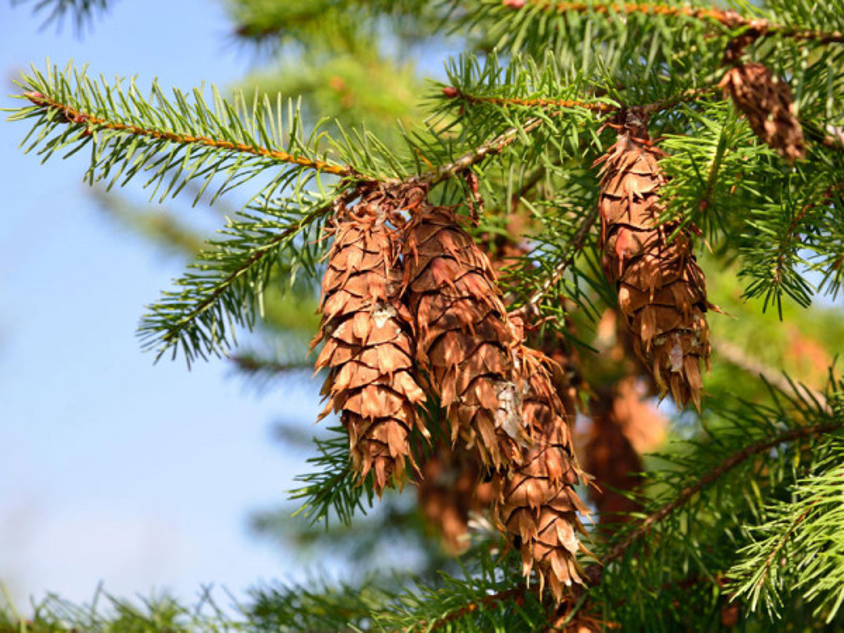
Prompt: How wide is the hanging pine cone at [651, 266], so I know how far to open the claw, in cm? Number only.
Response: 2.2

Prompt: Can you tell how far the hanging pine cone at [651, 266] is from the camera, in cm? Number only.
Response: 30.7

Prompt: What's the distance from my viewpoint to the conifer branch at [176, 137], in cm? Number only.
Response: 33.5

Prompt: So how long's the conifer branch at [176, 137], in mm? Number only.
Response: 86

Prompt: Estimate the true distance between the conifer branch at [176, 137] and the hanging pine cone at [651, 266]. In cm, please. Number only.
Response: 12.8

